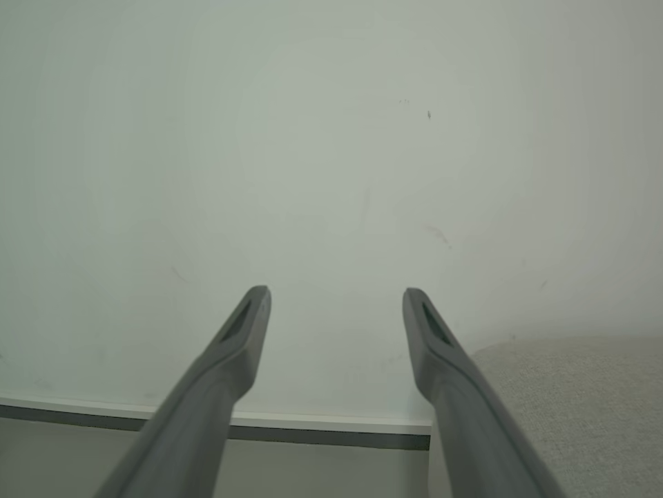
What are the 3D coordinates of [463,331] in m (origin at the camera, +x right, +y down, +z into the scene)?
(0.215, 0.135, 0.538)

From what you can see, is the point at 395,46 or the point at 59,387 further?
the point at 59,387

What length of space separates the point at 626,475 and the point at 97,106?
0.72 metres

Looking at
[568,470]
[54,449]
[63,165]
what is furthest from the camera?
[54,449]

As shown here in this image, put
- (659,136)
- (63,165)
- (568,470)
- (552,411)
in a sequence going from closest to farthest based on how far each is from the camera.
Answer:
(568,470) → (552,411) → (659,136) → (63,165)

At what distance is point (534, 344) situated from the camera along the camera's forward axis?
37.8cm

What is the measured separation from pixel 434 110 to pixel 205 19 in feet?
1.04

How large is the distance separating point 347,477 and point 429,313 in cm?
62.6

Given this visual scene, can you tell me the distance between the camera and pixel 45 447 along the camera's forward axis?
0.68 m

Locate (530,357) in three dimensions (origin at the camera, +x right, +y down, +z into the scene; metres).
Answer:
(0.218, 0.119, 0.354)

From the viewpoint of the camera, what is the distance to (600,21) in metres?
0.39

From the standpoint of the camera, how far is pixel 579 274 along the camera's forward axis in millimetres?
482

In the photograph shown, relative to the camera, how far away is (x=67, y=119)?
518 millimetres

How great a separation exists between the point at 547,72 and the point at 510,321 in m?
0.35

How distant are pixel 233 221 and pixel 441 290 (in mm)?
341

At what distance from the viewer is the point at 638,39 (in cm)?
38.6

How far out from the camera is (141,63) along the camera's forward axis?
1.575 ft

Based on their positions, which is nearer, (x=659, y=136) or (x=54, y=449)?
(x=659, y=136)

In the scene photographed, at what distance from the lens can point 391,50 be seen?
43.3 cm

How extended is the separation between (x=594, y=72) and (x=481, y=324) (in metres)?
0.37

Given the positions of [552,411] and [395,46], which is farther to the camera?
[395,46]

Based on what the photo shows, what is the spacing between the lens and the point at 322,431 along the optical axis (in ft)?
2.12

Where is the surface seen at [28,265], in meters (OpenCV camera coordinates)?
(-0.551, 0.029, 0.613)
